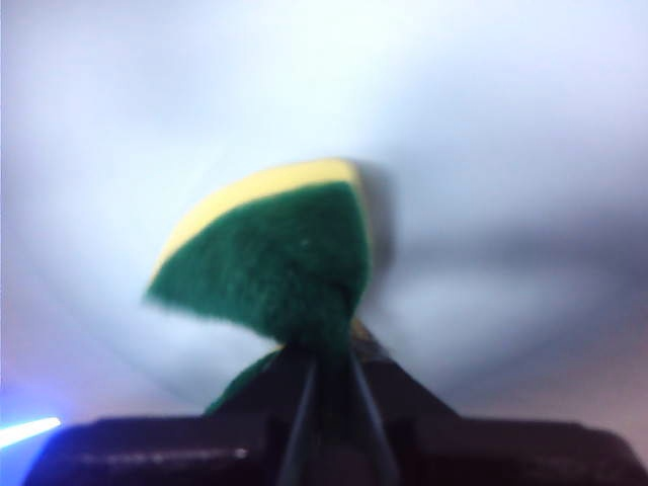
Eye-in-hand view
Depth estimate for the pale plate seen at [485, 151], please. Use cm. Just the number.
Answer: 17.7
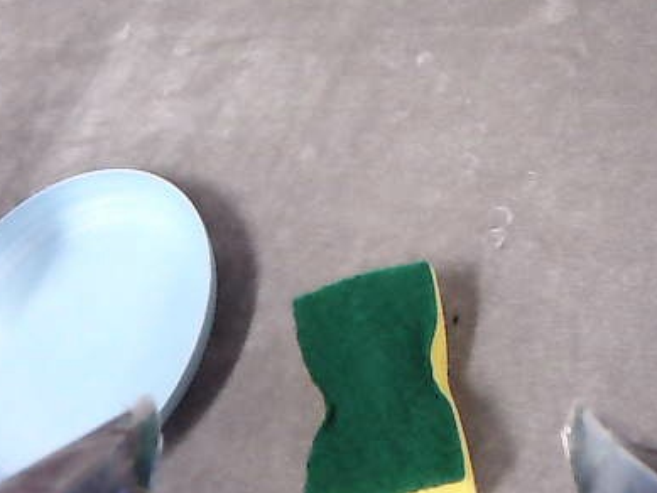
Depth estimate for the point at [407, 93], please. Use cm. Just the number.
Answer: 42.7
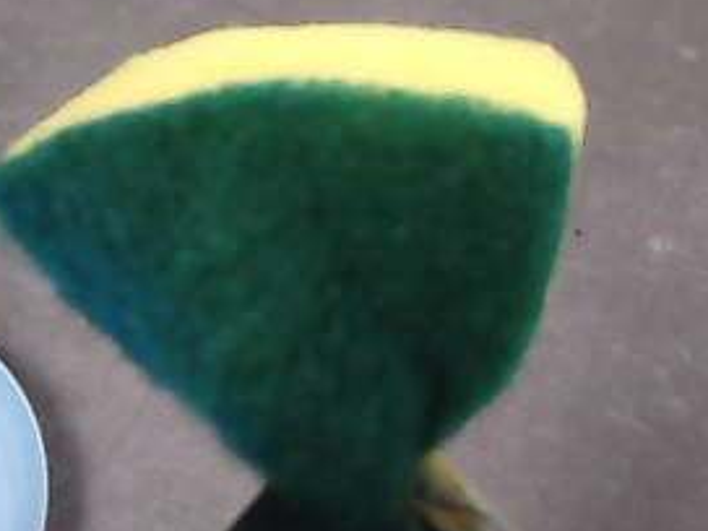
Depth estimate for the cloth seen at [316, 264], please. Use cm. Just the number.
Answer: 10.3
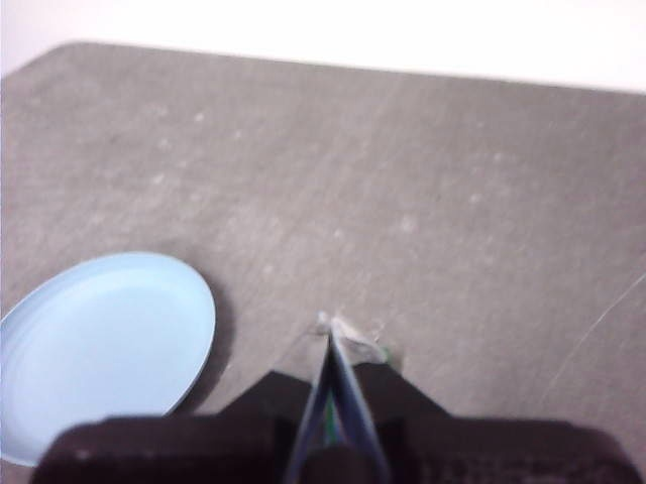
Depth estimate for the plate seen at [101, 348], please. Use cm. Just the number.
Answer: 40.1
